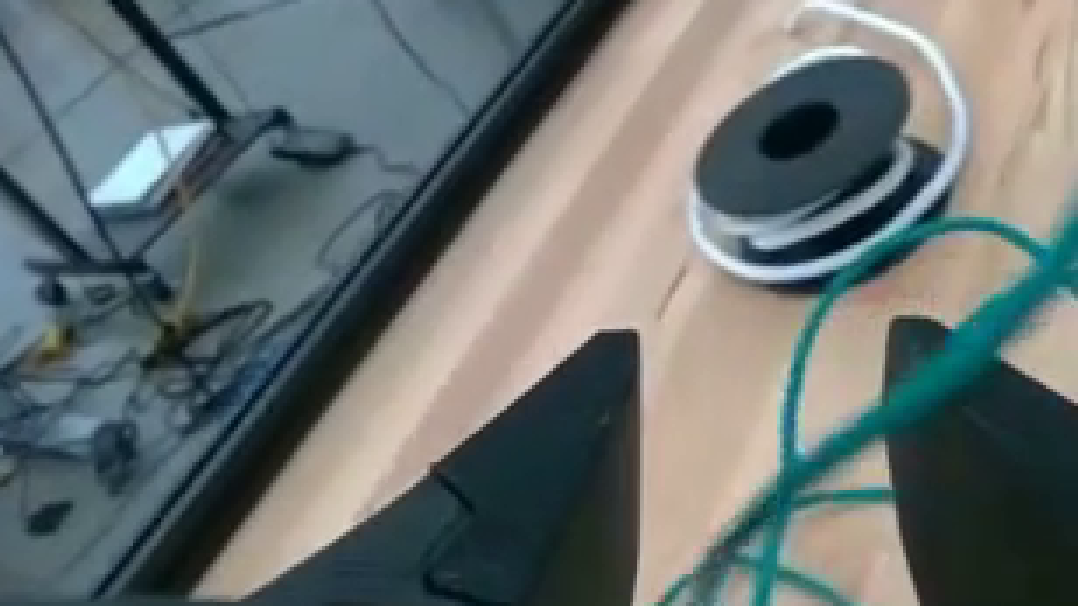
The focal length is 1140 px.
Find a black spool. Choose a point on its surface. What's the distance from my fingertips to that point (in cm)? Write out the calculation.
Where the fingertips would meet: at (779, 378), depth ≈ 11.0 cm
Black spool: at (799, 148), depth ≈ 34.1 cm
Forward = object depth - fingertip depth = 34.1 - 11.0 = 23.1 cm
Right of the fingertips ≈ 2.8 cm
Down from the fingertips ≈ -2.8 cm
Total distance = √(forward² + right² + down²) = √(23.1² + 2.8² + (-2.8)²) = 23.4 cm
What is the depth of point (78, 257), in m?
2.61
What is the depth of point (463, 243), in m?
0.45
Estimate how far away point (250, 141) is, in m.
2.75
